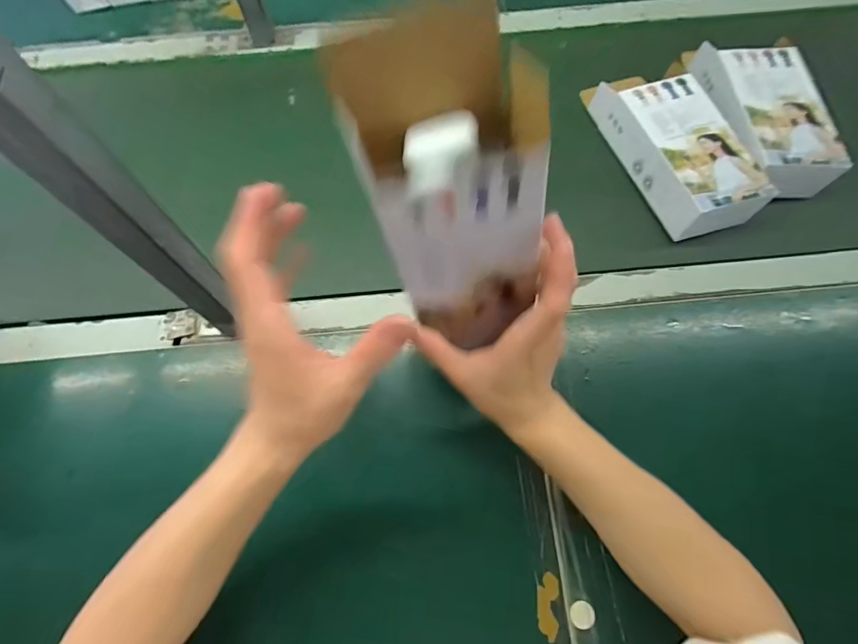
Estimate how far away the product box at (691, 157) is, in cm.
53.5
